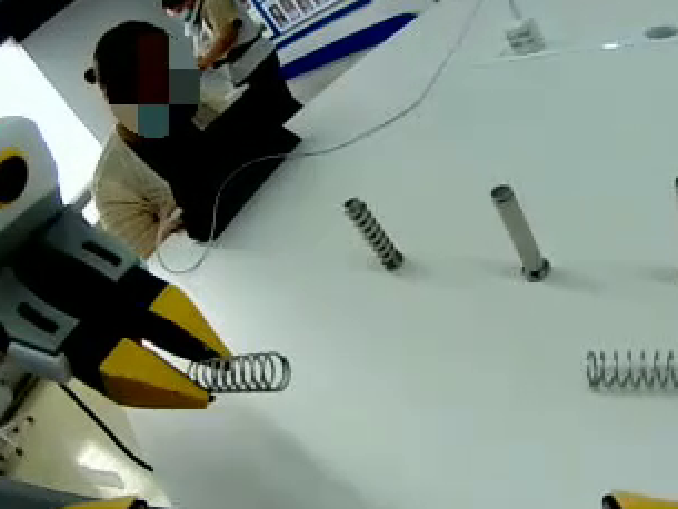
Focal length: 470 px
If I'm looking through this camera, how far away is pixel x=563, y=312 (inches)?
8.5 inches
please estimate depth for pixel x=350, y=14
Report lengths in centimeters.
292.3 centimeters
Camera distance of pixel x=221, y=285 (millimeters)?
491 millimeters
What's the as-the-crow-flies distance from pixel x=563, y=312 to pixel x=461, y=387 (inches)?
2.6 inches
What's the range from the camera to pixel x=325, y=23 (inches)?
123.4 inches
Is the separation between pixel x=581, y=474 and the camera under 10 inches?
yes
